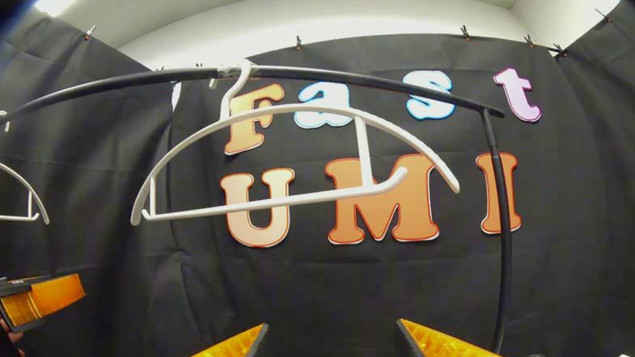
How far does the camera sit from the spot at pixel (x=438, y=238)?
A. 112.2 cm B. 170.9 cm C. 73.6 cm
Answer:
C
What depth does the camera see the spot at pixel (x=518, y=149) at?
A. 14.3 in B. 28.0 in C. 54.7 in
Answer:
B
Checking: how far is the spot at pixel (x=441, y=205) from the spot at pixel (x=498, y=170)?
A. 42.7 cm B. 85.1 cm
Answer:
A
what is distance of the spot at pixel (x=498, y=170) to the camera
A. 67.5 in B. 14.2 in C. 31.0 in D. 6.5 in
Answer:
B
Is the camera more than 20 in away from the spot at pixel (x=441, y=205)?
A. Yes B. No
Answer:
A
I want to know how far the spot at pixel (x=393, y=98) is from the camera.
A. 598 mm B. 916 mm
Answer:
B
